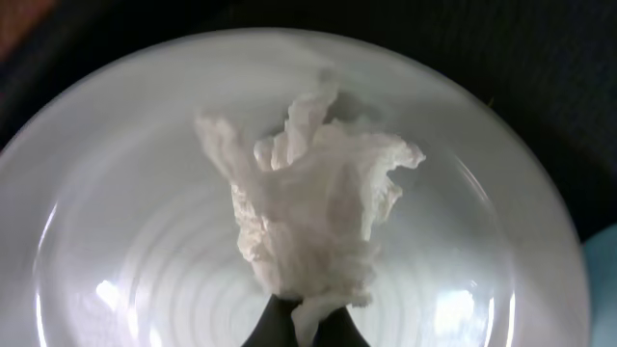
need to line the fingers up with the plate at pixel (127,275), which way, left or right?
Aligning the TCP with the plate requires a shift to the left.

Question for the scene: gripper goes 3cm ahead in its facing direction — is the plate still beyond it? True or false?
False

